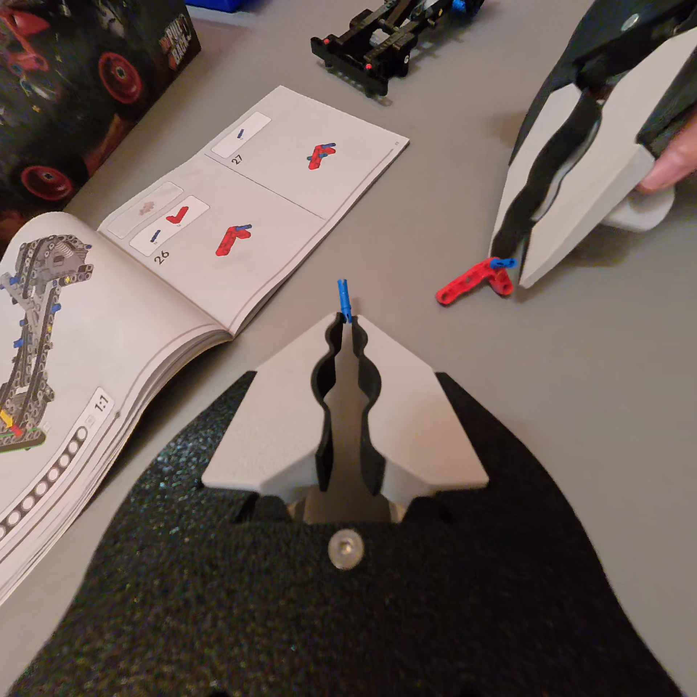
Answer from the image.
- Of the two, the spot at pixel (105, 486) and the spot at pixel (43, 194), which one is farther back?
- the spot at pixel (43, 194)
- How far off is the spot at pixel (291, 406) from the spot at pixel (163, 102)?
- 12.1 inches
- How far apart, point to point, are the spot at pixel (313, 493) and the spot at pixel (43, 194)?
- 10.1 inches
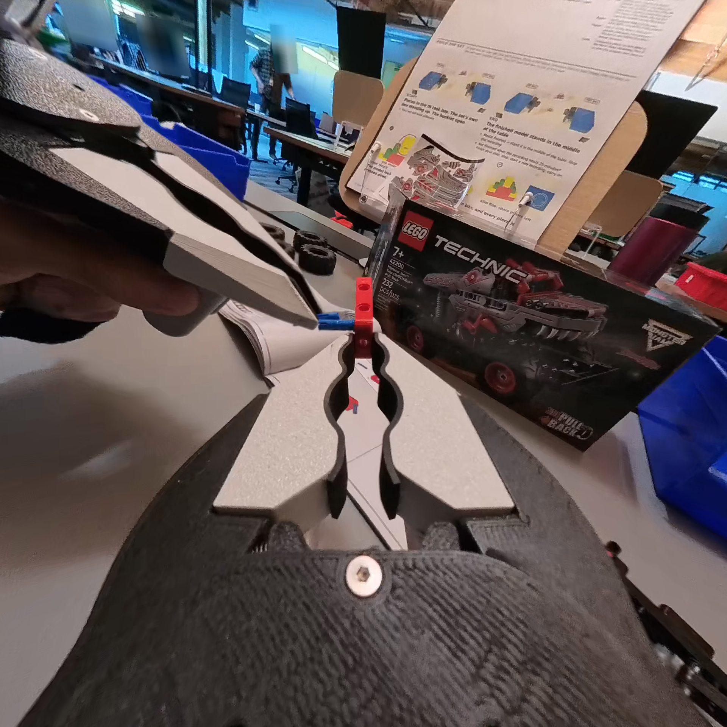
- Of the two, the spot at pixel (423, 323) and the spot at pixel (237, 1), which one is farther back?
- the spot at pixel (237, 1)
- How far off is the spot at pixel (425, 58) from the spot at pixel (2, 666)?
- 26.3 inches
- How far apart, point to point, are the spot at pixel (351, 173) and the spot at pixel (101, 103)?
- 15.6 inches
